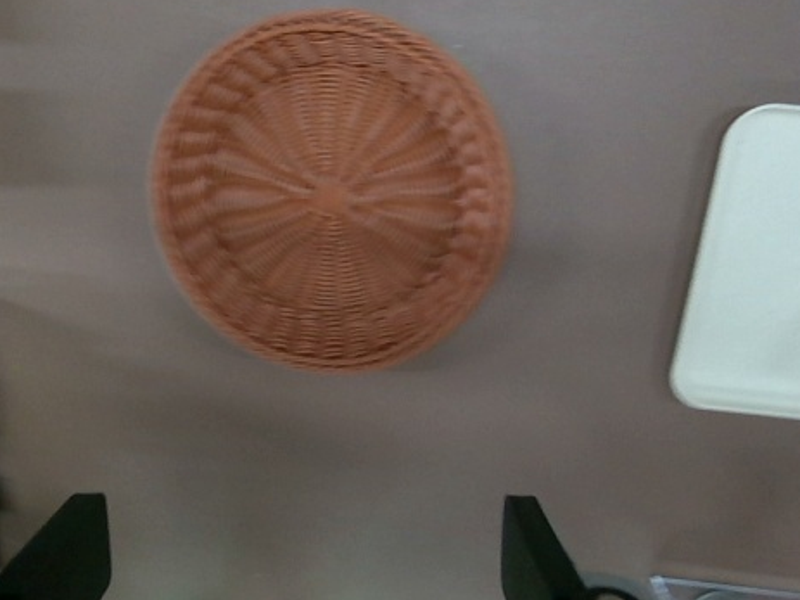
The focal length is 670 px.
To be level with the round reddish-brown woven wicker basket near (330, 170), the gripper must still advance 16.9 inches.
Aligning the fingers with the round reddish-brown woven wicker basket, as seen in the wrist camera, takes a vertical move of 3.4 inches up.
